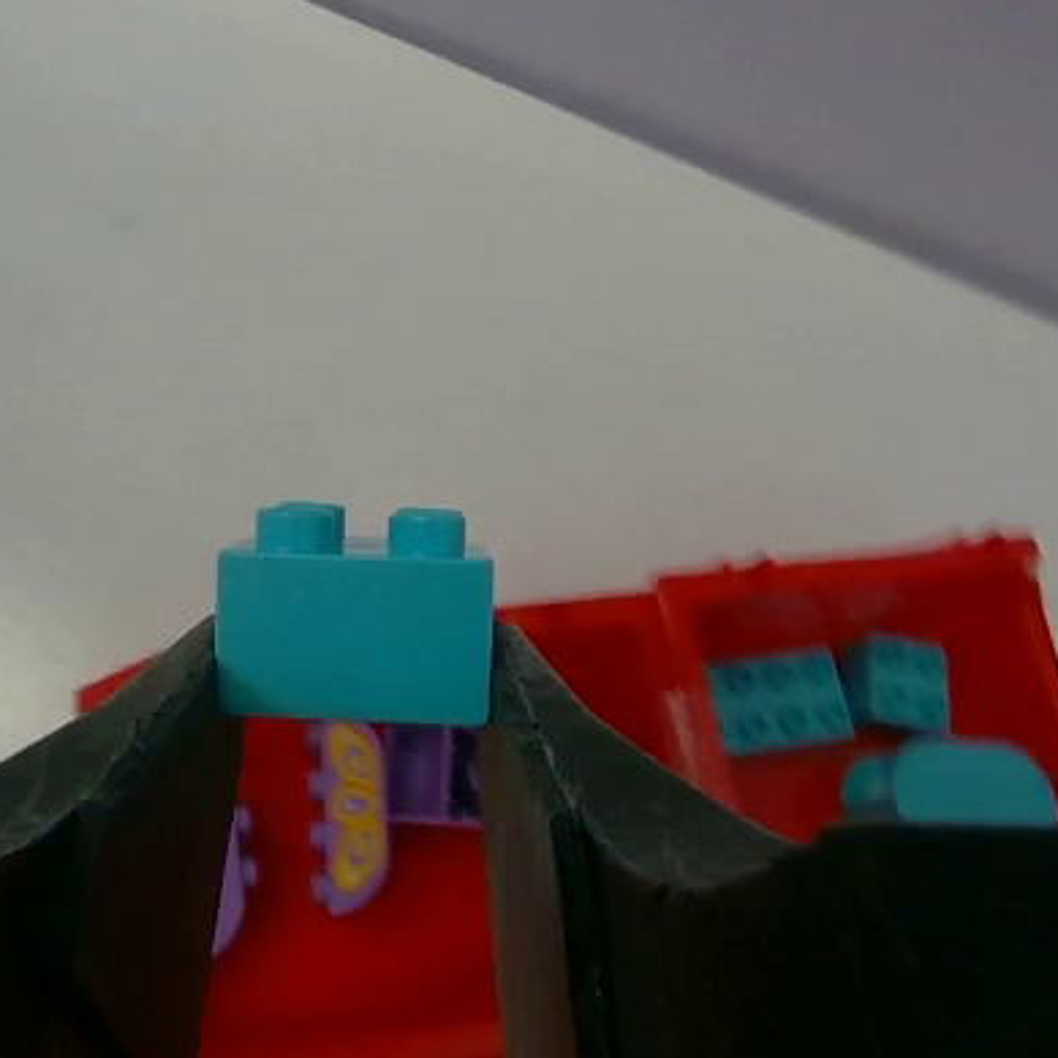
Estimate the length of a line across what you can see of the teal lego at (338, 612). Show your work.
Real size ≈ 3.1 cm
Opposite edges: (219, 607), (493, 619)
Apparent size = √((493 - 219)² + (619 - 607)²) = 274 px
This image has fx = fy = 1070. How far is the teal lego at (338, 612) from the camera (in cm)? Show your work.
Distance from the camera = focal length · real size / apparent size = 1070 · 3.1 / 274 = 12.1 cm
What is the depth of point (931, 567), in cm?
33.4
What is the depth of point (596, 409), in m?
0.429
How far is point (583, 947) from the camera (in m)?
0.060
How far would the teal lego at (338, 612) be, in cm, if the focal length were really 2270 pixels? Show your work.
Distance from the camera = focal length · real size / apparent size = 2270 · 3.1 / 274 = 25.7 cm
